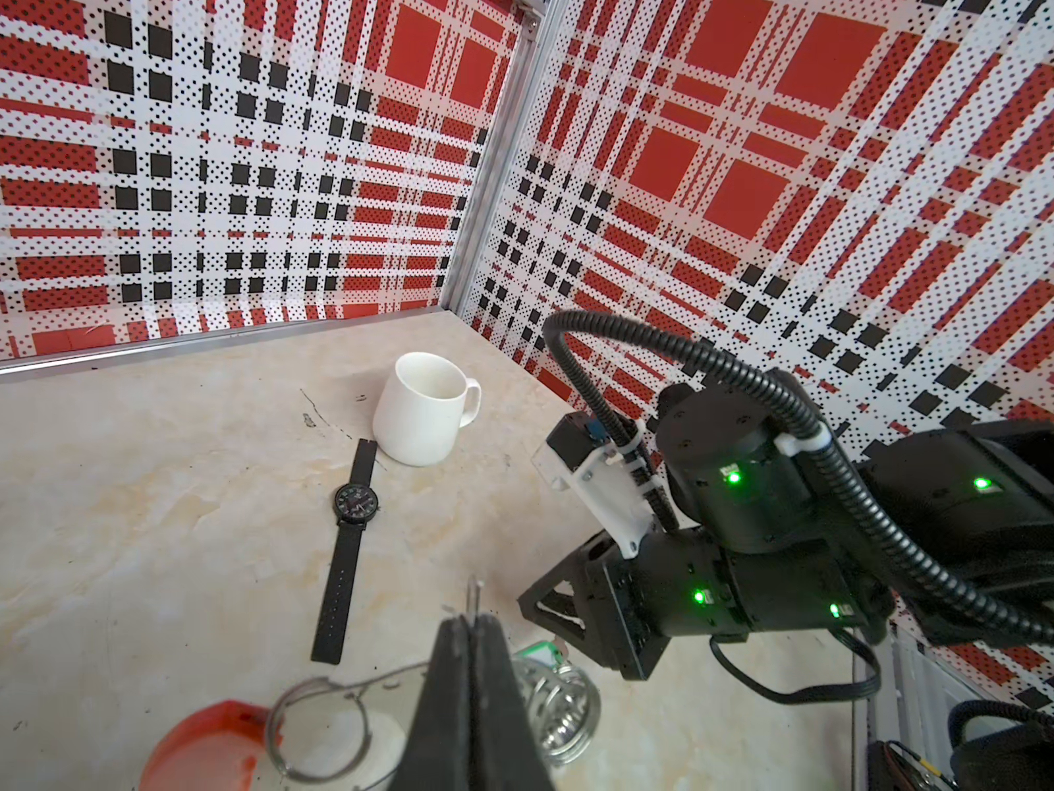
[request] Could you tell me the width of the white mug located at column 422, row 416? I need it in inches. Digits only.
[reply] 3
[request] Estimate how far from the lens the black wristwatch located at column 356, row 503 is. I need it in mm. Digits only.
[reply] 411
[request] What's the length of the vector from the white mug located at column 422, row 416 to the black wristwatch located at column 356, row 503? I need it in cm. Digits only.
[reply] 10
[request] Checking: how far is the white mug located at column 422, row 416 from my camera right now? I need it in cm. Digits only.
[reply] 44
